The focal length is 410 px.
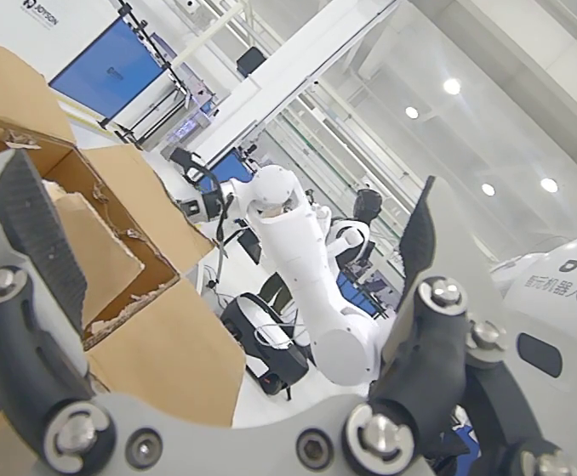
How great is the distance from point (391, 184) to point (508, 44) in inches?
121.33

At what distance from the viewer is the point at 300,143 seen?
288.80 inches

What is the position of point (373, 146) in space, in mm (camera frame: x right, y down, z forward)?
(1497, -1609, 7291)

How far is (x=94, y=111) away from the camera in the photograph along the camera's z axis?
13.309ft

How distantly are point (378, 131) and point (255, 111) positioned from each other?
8.783 ft

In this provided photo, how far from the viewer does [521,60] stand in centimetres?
484.2

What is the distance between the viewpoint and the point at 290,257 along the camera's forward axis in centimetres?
74.1

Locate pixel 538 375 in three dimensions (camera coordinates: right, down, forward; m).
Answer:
(0.209, 0.114, 0.388)

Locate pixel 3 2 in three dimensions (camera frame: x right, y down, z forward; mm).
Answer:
(-1780, -1459, 2099)

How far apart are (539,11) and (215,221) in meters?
5.33

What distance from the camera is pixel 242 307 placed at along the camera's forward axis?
3045mm

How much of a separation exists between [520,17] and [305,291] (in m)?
5.15

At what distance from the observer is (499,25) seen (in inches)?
174.18

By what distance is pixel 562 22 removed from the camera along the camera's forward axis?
4491mm

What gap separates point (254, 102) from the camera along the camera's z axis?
5.44 meters

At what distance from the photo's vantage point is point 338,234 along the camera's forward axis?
307.2 cm
